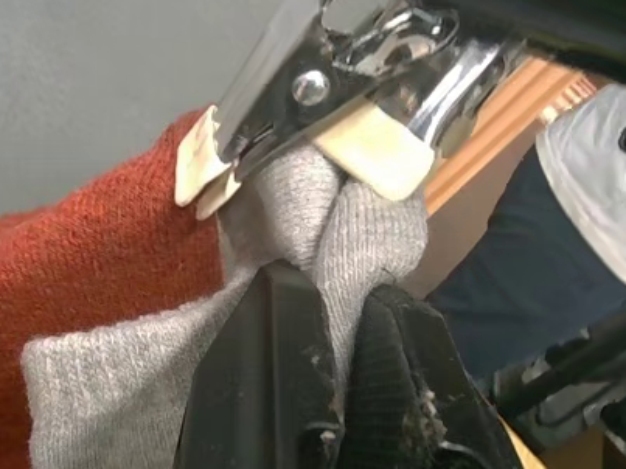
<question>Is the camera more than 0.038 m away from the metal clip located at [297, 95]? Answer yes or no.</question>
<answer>yes</answer>
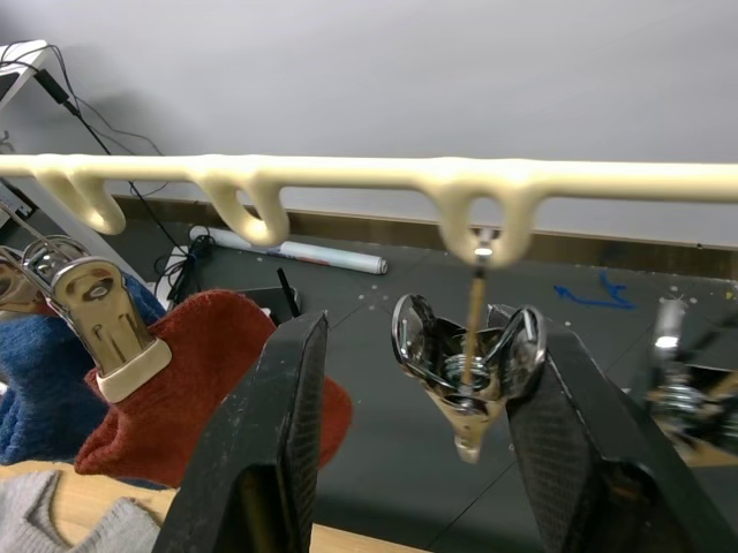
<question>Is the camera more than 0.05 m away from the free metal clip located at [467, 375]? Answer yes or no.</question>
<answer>yes</answer>
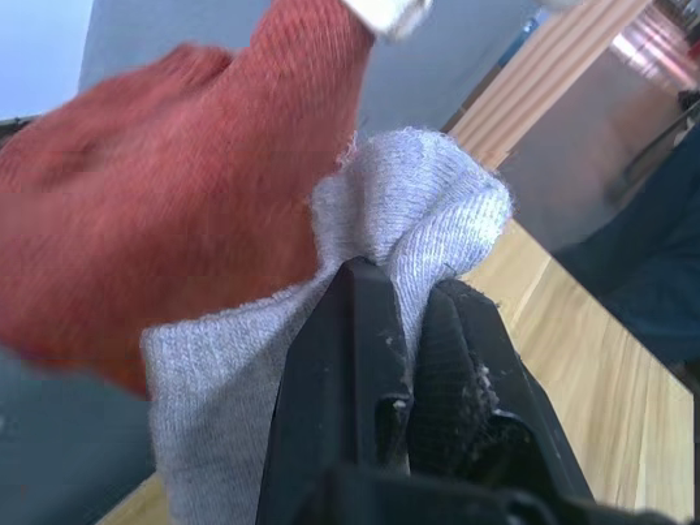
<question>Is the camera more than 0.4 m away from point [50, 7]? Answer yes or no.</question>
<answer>yes</answer>
